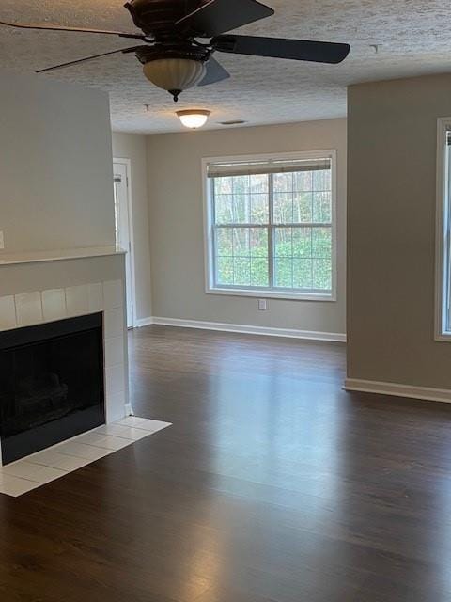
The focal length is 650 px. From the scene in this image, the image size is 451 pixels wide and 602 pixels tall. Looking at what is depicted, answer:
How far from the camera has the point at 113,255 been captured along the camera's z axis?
14.9ft

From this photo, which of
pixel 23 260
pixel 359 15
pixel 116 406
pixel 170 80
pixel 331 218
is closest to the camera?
pixel 170 80

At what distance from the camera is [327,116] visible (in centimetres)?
670

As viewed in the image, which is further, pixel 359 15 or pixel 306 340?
pixel 306 340

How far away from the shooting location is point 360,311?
520 cm

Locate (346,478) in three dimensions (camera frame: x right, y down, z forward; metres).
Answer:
(0.66, 0.97, 3.56)

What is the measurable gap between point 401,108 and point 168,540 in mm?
3523

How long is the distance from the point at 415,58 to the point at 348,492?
2697 millimetres

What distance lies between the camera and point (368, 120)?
4984 millimetres

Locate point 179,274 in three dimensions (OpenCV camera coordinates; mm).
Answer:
(-579, -340, 8305)

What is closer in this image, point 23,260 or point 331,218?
point 23,260

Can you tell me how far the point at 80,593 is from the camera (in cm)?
255

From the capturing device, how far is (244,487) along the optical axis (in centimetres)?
347

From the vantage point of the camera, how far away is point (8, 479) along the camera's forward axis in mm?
3676

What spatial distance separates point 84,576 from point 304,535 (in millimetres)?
978

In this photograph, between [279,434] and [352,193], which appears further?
[352,193]

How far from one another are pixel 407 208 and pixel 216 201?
3397mm

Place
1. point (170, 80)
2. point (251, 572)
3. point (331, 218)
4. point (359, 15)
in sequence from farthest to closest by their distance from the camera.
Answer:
point (331, 218)
point (359, 15)
point (251, 572)
point (170, 80)

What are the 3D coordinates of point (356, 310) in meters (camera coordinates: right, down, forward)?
(1.04, 0.08, 5.21)

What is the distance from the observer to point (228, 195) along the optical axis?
783cm

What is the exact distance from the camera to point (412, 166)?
16.0ft

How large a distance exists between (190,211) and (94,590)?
19.5ft

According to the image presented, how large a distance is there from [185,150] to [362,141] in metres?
3.39
